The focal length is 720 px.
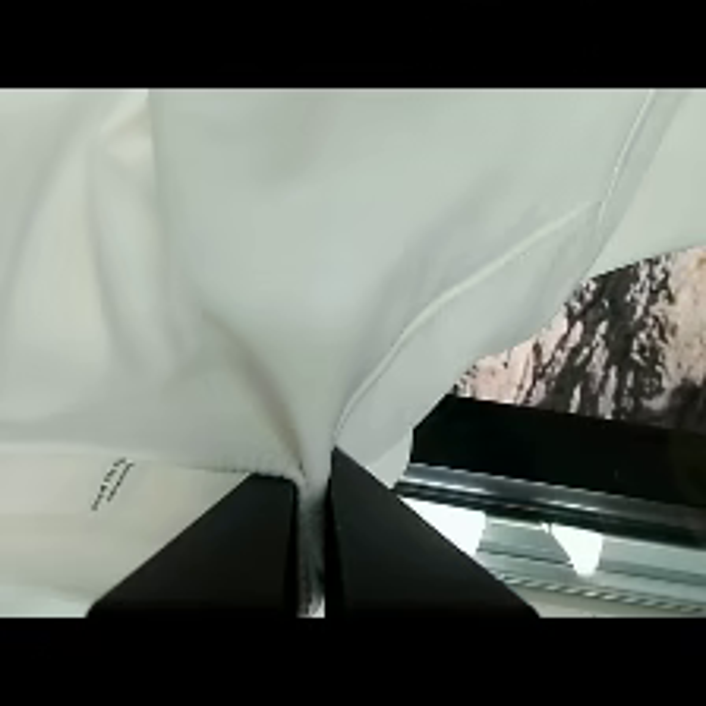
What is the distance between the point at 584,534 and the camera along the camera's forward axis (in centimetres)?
40.9

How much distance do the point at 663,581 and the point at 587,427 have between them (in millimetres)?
105

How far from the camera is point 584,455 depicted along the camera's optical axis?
1.292 ft

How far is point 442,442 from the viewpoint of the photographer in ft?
1.318

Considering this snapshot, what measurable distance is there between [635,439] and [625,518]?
48 mm

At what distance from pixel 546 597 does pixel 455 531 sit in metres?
0.068

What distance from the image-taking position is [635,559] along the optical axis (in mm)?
410

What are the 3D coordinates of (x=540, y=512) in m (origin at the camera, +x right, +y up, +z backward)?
(0.132, -0.069, -0.408)

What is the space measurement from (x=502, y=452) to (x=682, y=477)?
9.5 centimetres

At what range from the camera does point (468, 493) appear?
16.15 inches

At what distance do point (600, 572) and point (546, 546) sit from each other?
3.4 cm

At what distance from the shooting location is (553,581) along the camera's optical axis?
41.8 cm

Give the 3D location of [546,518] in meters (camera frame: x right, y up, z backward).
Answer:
(0.136, -0.073, -0.408)

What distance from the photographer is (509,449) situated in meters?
0.398

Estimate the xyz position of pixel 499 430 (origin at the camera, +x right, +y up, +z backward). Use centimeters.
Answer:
(10.6, -2.2, -39.5)

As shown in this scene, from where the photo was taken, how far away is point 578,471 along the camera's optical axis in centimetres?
39.7

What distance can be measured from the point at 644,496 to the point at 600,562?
47 mm

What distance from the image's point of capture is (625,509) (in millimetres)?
400
